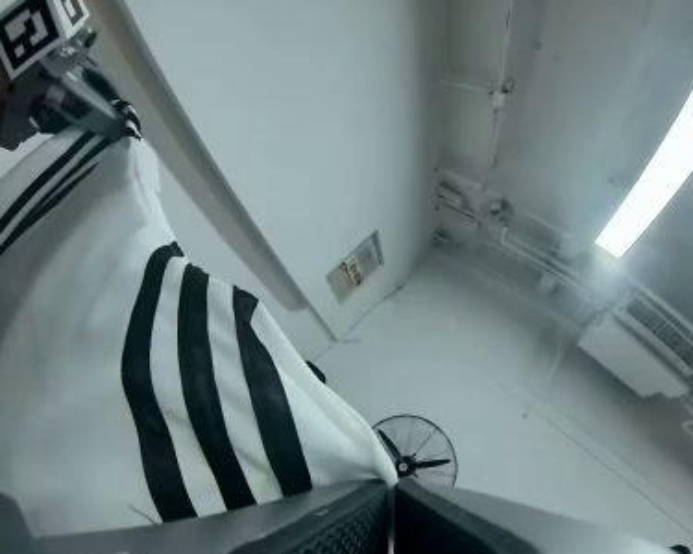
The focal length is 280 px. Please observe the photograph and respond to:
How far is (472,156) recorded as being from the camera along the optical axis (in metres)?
2.123

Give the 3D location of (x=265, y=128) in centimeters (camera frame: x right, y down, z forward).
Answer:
(-38.1, -68.8, 127.6)

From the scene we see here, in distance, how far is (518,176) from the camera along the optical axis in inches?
82.55

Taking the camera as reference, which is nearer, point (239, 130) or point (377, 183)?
point (239, 130)

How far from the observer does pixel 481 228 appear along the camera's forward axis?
8.372 ft

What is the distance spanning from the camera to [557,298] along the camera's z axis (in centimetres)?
242.4

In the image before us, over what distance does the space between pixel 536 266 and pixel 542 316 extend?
55.3 centimetres

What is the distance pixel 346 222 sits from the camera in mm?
2005

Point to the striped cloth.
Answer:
(207, 370)

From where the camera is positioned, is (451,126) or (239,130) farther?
(451,126)

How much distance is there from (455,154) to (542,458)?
279.9 centimetres

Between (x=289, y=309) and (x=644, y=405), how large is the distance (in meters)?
3.592

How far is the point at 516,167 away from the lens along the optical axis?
205.3cm

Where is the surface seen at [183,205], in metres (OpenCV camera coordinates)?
(-0.812, -0.376, 1.374)

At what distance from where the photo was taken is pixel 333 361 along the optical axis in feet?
8.896

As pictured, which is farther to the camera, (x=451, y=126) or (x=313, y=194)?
(x=451, y=126)

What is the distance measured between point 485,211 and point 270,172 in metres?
1.876

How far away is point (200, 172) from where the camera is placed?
1.358m
